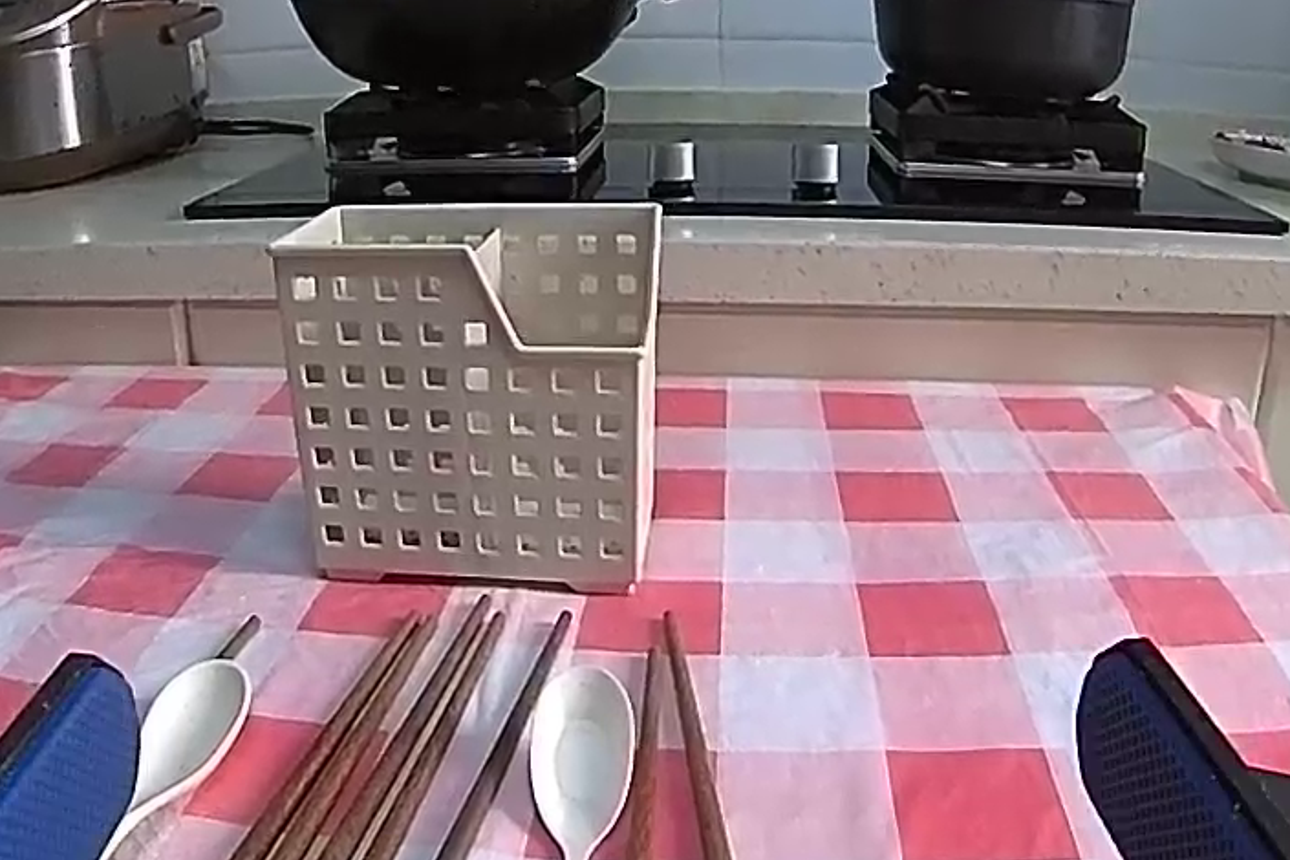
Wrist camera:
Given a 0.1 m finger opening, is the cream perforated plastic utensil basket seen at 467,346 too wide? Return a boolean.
true
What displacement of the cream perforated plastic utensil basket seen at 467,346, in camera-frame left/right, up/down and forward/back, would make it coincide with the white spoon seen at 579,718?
right by 0.045 m; down by 0.122 m; back by 0.074 m
